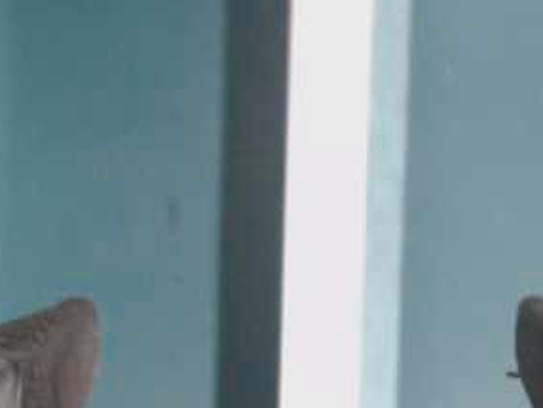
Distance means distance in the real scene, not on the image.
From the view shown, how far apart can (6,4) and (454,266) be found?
0.122m

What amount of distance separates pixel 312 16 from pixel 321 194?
4.2 cm

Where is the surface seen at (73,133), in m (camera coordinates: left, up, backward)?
(0.046, 0.016, -0.285)

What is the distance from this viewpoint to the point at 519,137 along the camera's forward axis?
0.936ft

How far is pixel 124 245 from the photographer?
0.933 feet

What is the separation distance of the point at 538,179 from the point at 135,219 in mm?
95

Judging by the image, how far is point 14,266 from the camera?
0.284 metres

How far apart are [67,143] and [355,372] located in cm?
8.7

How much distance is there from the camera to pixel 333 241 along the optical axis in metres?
0.284

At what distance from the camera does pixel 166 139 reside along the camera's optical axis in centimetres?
28.5

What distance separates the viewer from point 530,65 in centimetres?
28.6

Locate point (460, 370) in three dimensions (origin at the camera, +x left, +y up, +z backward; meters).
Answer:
(-0.045, -0.040, -0.285)

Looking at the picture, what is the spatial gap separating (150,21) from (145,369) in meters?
0.081

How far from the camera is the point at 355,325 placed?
28.4cm

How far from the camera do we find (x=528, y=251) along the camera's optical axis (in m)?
0.285

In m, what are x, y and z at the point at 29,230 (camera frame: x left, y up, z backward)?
(0.057, -0.006, -0.285)

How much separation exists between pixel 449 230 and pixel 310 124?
0.041 m

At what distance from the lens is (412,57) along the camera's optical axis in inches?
11.25
